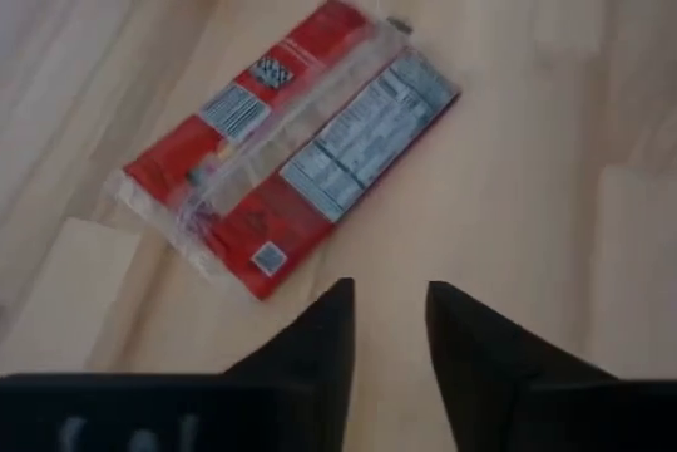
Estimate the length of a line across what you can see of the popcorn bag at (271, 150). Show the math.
Physical size ≈ 18.6 cm
Edges: (177, 249), (392, 25)
Size in pixels = sqrt((392 - 177)^2 + (249 - 25)^2) = 310 px
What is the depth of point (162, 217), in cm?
21.4
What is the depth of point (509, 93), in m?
0.250
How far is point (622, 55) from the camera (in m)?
0.264
